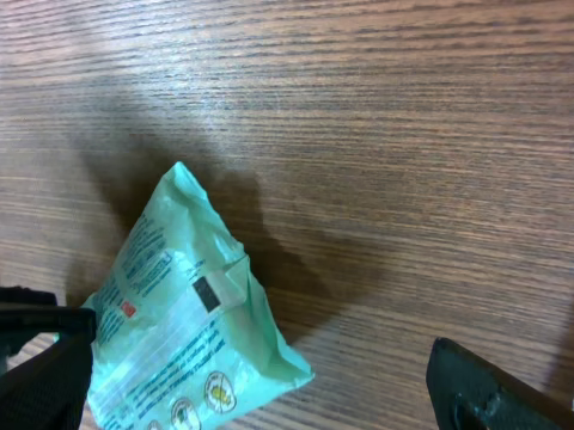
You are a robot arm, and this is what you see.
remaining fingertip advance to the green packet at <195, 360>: 3cm
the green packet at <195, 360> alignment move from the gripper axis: left: 2cm, then down: 3cm
